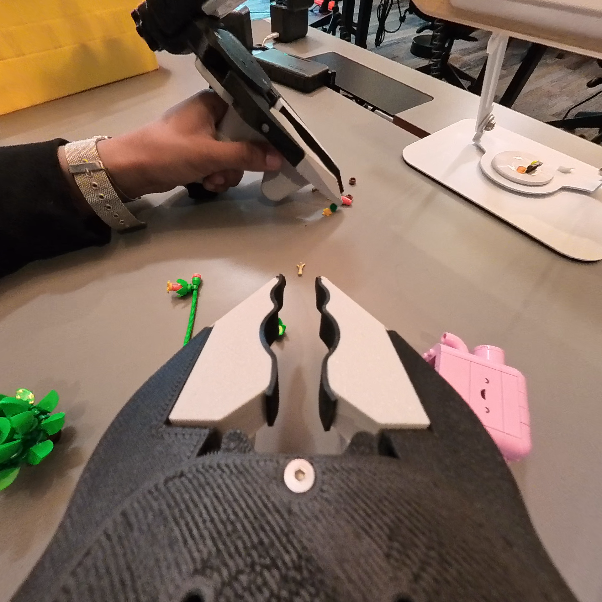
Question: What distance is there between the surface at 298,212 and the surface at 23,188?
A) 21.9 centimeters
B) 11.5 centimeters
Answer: A

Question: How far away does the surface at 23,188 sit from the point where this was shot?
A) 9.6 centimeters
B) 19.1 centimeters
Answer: B

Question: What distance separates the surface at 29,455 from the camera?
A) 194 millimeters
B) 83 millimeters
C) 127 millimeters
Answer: C

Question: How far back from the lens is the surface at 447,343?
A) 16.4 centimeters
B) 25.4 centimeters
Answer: A

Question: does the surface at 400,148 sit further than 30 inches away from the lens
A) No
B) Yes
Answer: A

